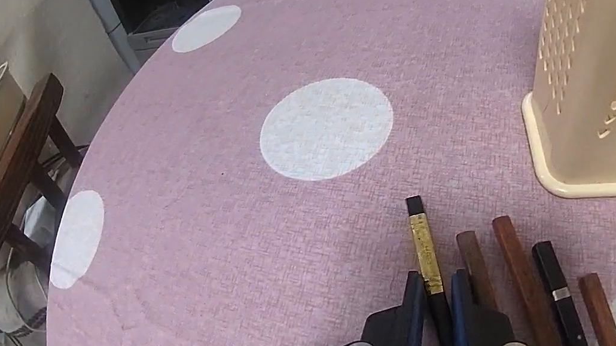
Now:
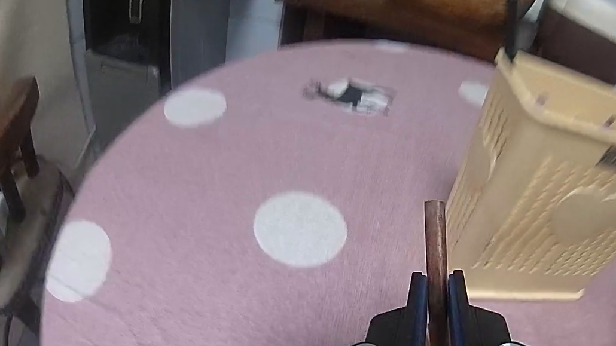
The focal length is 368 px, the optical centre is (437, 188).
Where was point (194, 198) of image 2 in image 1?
[193, 124]
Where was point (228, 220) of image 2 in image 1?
[230, 138]
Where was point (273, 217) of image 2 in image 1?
[287, 118]
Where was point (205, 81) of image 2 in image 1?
[219, 0]
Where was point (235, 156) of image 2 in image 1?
[246, 60]
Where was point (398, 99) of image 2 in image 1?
out of view
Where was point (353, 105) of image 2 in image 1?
out of view
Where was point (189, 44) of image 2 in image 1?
out of view
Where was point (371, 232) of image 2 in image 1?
[431, 111]
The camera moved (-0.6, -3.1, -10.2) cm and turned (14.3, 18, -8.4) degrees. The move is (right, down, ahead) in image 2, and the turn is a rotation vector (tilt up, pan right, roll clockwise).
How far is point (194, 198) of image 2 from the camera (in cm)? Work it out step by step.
In image 1: (193, 124)
Lens distortion: too large to triangulate
Estimated depth ≈ 23.8 cm
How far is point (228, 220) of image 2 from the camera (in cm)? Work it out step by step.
In image 1: (230, 138)
Lens distortion: too large to triangulate
Estimated depth ≈ 23.8 cm
